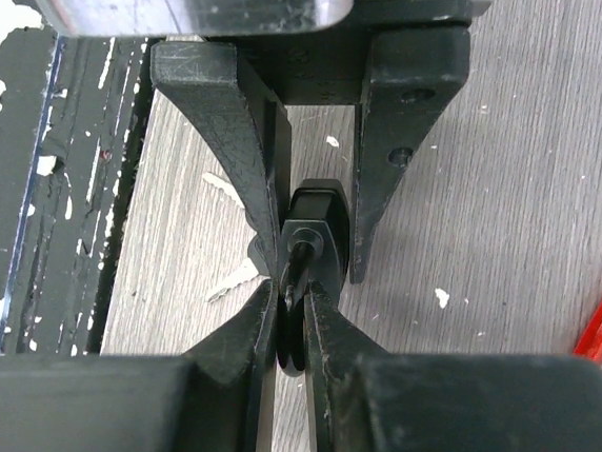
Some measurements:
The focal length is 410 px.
Point (185, 262) is less than 10 centimeters from camera, true?
Answer:
No
What depth would a depth sensor at the camera report for point (538, 403)? No need to be exact. Tell me briefly.
Answer:
Somewhere near 3 centimeters.
Is point (536, 5) nearer to the camera than point (365, 105), or the other way round? Tell me briefly.
Answer:
Point (365, 105) is in front.
Estimate how far from the lens point (521, 112) is. No need to be exact. Tell me briefly.
Answer:
Close to 22 centimeters.
At what distance from the camera does point (262, 415) appear? No need to be exact. Tell me briefly.
Answer:
That's 7 centimeters.
Report the depth value at point (178, 117). No need to be exact. Tell me briefly.
Answer:
It's about 25 centimeters away.
Report the point-to-point distance between point (178, 117) and point (521, 112). No need to be exact. Tell me briefly.
Answer:
The distance is about 20 centimeters.
